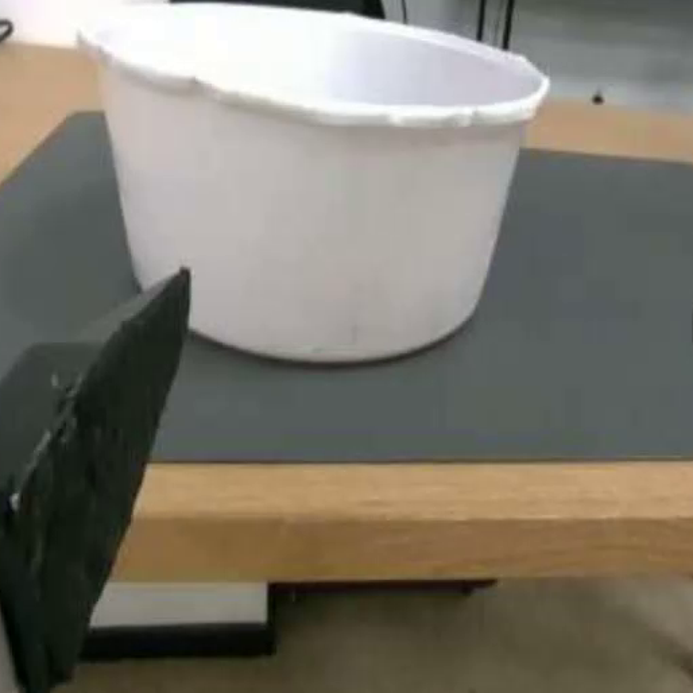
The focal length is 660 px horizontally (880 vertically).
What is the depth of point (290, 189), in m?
0.267
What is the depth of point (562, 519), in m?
0.264
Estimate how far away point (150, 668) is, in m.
1.086
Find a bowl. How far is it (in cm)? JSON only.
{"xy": [317, 189], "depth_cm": 26.8}
